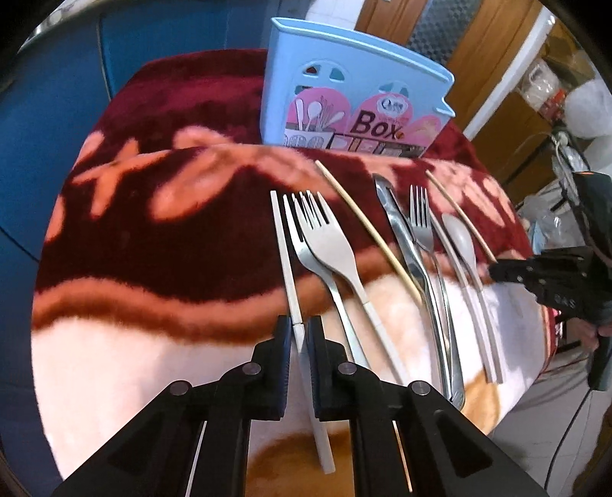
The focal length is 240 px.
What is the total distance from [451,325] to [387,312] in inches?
2.24

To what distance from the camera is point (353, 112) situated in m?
0.162

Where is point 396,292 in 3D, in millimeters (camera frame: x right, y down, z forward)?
(64, 20, 148)

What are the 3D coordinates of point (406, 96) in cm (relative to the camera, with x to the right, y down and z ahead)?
(8.8, -13.8, 14.7)

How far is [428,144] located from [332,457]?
0.968 feet

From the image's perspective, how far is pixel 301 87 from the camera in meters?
0.138

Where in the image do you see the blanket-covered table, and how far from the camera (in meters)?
(152, 237), 0.128 meters

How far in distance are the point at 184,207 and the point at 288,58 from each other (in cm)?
12.6

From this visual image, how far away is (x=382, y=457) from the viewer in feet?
0.125

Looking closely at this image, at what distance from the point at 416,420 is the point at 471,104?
1628 millimetres

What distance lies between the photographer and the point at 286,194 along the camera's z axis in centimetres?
16.0

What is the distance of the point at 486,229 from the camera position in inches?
8.02

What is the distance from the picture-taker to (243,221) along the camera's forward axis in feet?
0.477

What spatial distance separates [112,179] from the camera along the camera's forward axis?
0.137 metres

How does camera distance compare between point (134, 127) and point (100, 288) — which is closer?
point (100, 288)

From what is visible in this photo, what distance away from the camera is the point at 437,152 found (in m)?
0.279

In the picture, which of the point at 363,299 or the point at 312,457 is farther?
the point at 363,299

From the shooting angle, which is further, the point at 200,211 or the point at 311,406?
the point at 200,211
